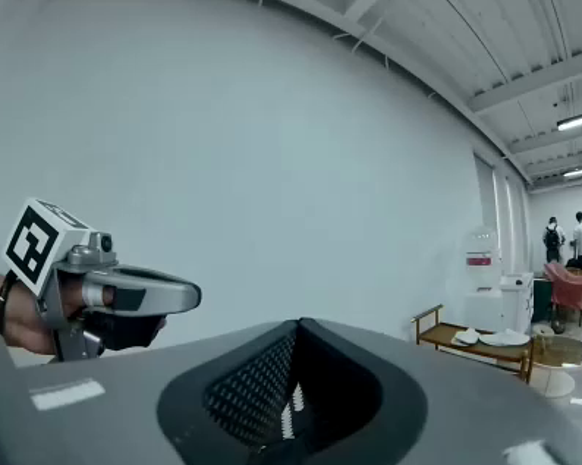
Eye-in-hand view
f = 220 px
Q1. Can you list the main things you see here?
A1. Handheld gripper, marker cube, cart, water dispenser, red chair, people

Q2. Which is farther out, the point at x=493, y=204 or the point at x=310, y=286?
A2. the point at x=493, y=204

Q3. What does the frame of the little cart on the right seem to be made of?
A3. It looks like it is made of brown wood.

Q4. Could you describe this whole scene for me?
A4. This is a wide, distorted view of a bright indoor space with a large plain wall and a white beamed ceiling. A hand holds a grey gripper device with a black-and-white marker on the left, and part of another grey device fills the bottom. On the right are a small cart, a water dispenser, a reddish chair and people in the background.

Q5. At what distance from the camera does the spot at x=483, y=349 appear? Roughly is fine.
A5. 0.9 m

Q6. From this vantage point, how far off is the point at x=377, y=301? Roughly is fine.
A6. 1.2 m

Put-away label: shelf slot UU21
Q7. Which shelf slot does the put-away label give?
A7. The label gives shelf slot UU21.

